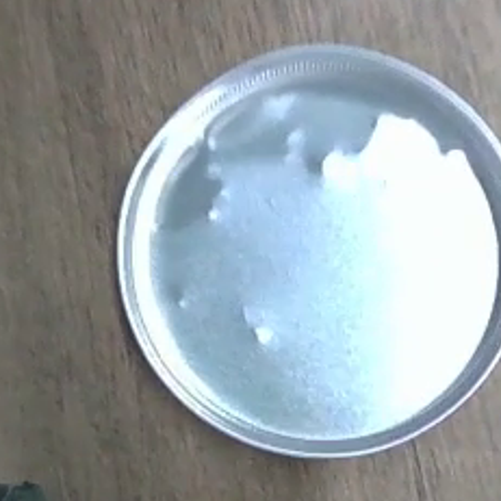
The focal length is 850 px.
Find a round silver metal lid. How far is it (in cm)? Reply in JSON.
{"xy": [326, 237], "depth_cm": 19.1}
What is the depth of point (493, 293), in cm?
18.6
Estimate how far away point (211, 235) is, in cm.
19.4
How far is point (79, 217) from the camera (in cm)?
19.9
